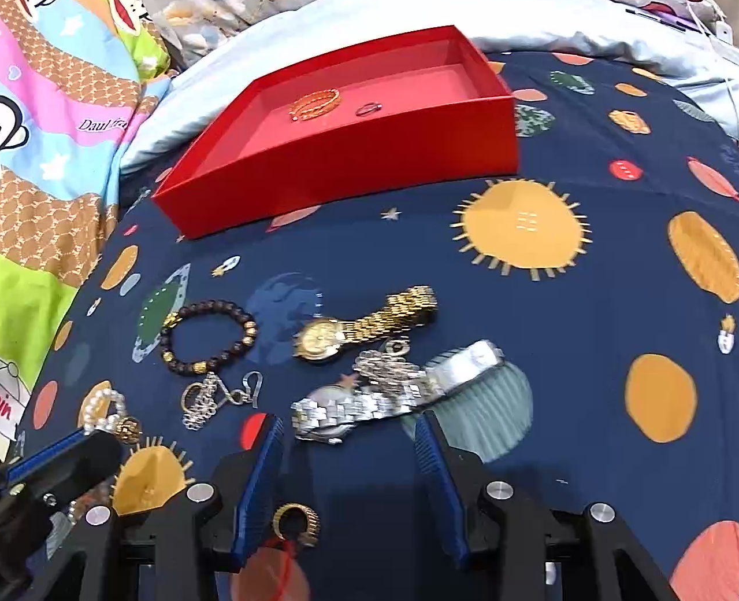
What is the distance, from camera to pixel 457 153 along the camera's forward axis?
185 millimetres

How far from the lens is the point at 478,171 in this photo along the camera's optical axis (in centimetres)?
19.0

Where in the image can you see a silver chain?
[210,398]

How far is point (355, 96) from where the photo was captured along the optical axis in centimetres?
33.0

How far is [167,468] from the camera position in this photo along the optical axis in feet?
0.470

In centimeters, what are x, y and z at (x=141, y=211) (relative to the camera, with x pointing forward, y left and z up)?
(35.3, 26.6, 11.2)

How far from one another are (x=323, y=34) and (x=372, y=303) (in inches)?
21.88

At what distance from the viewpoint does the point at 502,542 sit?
5.5cm

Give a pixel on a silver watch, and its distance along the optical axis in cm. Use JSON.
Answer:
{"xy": [349, 409], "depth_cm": 13.2}

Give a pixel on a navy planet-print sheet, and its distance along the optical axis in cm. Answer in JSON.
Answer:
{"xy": [609, 305], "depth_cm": 12.8}

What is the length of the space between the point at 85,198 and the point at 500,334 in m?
0.551

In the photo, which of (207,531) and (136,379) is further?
(136,379)

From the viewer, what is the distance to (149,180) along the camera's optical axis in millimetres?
440

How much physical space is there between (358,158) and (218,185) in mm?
91

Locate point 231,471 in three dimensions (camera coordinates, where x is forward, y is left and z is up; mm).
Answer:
(81, 36, -44)

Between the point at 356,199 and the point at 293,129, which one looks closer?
the point at 356,199

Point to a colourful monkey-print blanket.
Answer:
(2, 149)

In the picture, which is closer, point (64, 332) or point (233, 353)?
point (233, 353)

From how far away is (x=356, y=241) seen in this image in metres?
0.191

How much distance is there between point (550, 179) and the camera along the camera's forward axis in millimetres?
177

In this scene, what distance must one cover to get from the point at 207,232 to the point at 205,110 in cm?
27.1
